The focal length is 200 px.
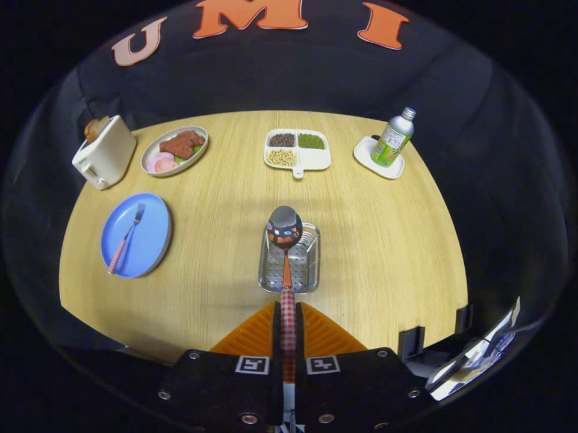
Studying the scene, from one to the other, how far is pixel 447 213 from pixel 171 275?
0.649 metres

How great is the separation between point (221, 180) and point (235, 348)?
1.303ft

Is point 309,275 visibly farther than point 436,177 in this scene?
No

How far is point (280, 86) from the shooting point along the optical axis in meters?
0.530

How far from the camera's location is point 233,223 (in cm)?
36.2

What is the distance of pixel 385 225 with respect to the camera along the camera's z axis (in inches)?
14.38

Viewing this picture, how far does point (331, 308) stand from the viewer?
0.286 metres

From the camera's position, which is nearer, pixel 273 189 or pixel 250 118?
pixel 273 189

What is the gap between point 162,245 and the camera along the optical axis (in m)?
0.299

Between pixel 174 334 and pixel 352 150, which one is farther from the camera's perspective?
pixel 352 150

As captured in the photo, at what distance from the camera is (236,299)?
0.293 metres

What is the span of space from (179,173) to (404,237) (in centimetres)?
54.0

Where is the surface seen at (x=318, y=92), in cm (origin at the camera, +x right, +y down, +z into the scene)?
(10.1, -49.7, 55.3)

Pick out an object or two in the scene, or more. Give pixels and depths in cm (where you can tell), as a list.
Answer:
- spoon [285,228]
- blue plate [151,240]: 32.8 cm
- green bottle [393,138]: 34.7 cm
- small white plate [392,171]: 43.8 cm
- wire cutlery holder [304,269]
- white toaster [106,153]

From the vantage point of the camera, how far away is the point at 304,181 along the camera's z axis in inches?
16.32

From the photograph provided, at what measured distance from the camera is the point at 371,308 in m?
0.284

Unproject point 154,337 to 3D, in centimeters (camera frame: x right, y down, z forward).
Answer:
(-26.3, 26.6, 24.0)

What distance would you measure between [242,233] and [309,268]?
0.139 m
